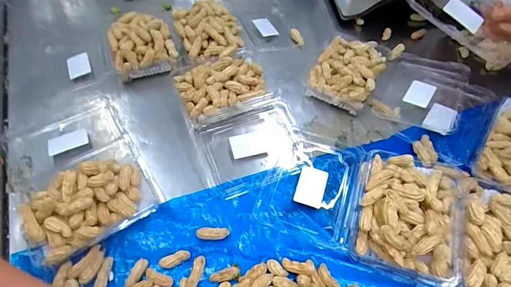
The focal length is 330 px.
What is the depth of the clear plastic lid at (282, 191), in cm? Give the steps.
Edges: (252, 209), (345, 209)
True size ≈ 14.0 cm
Apparent size = 345 − 252 = 93 px
Distance from the camera = focal length × true size / apparent size = 330 × 14.0 / 93 = 49.7 cm
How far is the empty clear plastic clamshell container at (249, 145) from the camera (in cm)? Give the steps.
Edges: (196, 155), (297, 124)
True size ≈ 16.7 cm
Apparent size = √((297 − 196)² + (155 − 124)²) = 106 px
Distance from the camera = focal length × true size / apparent size = 330 × 16.7 / 106 = 52.0 cm
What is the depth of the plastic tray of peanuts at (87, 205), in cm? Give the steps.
Edges: (25, 234), (143, 170)
True size ≈ 18.6 cm
Apparent size = √((143 − 25)² + (234 − 170)²) = 134 px
Distance from the camera = focal length × true size / apparent size = 330 × 18.6 / 134 = 45.8 cm
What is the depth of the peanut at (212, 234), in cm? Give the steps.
Edges: (195, 232), (229, 233)
True size ≈ 4.7 cm
Apparent size = √((229 − 195)² + (233 − 232)²) = 34 px
Distance from the camera = focal length × true size / apparent size = 330 × 4.7 / 34 = 45.6 cm
